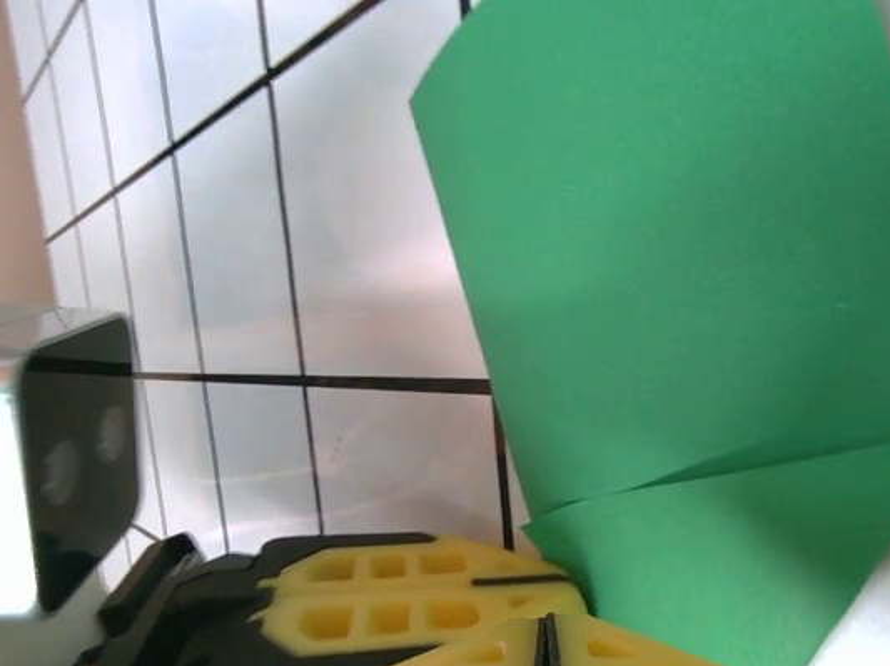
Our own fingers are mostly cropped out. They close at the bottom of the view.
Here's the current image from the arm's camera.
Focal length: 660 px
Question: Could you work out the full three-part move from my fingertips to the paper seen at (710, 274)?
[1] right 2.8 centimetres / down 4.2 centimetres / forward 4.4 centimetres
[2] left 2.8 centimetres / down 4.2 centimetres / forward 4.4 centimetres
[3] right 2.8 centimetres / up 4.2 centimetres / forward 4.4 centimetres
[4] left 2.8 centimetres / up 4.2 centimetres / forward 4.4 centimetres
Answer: 3

